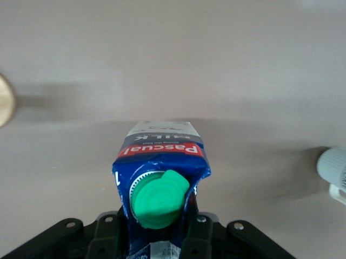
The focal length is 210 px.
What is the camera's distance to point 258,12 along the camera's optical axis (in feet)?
1.322

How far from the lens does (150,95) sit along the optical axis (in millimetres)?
418

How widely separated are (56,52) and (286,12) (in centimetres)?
45.0

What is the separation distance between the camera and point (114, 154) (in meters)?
0.434

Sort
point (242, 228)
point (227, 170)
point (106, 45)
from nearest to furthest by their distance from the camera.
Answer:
point (242, 228) < point (106, 45) < point (227, 170)

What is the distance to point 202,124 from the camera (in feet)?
1.420

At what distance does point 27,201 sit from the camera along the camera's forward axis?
440 millimetres

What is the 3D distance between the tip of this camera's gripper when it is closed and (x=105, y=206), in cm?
33.5

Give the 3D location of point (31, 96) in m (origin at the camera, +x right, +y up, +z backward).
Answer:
(-0.280, 0.069, -0.406)

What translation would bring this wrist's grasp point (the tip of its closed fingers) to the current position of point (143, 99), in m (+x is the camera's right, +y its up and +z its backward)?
(-0.051, 0.128, -0.254)

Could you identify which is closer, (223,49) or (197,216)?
(197,216)

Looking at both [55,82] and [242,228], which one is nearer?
[242,228]

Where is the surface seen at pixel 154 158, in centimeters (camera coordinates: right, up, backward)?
(-1.1, -1.5, -12.0)

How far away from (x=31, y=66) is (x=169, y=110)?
27.7 cm

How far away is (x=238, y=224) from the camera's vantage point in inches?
4.29

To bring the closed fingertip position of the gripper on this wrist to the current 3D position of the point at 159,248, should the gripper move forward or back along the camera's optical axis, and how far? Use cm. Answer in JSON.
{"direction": "back", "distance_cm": 4.2}

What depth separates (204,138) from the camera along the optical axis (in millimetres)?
438

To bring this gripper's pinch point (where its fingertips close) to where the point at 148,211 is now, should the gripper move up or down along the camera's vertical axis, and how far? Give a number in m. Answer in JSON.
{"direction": "up", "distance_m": 0.019}

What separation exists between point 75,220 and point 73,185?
1.216 feet

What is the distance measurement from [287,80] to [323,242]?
0.397m

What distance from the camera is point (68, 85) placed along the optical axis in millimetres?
407

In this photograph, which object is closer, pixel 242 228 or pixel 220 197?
pixel 242 228

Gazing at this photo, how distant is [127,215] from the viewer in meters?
0.119

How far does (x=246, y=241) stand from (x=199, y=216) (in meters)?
0.030

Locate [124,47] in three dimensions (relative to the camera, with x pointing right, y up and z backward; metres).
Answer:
(-0.097, 0.163, -0.401)

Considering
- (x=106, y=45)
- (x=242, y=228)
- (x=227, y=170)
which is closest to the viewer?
(x=242, y=228)

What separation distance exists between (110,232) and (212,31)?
40.3 centimetres
